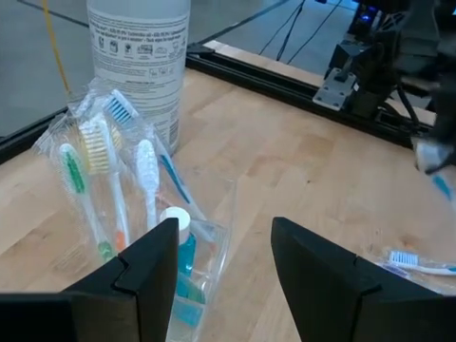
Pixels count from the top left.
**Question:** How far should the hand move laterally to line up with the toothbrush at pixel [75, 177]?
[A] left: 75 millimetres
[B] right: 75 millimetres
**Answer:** [A]

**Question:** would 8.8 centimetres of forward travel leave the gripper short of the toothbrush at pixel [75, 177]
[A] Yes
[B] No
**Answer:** [B]

